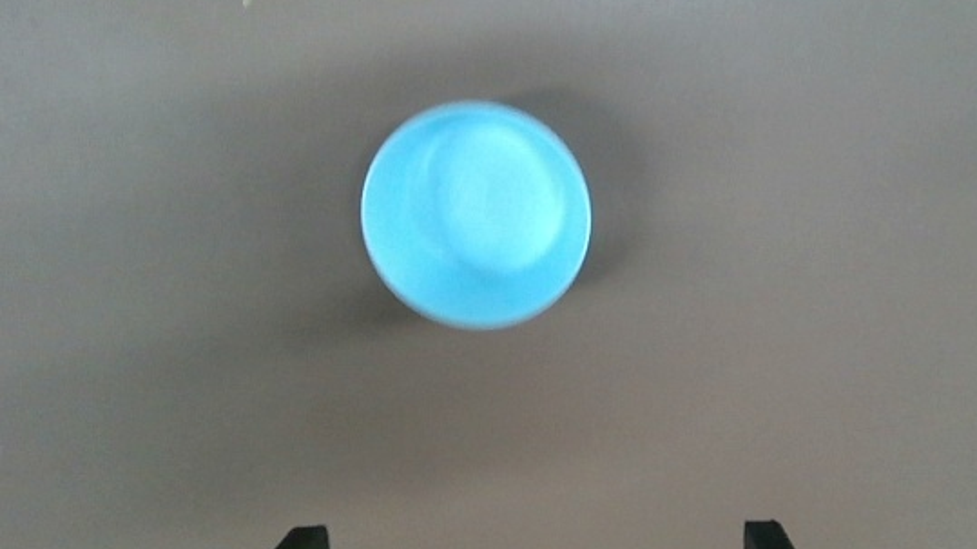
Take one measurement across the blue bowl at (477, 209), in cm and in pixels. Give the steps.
Real span ≈ 12.1 cm
Edge pixels: (361, 215), (590, 215)
Span in pixels = 590 - 361 = 229 px
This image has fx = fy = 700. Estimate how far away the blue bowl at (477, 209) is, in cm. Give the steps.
Distance = focal length * real span / span in pixels = 700 * 12.1 / 229 = 37.0 cm
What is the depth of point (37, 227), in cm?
40.4
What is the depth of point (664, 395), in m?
0.454
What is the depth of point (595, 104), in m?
0.386
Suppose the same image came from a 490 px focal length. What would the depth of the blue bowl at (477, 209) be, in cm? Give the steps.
Distance = focal length * real span / span in pixels = 490 * 12.1 / 229 = 25.9 cm
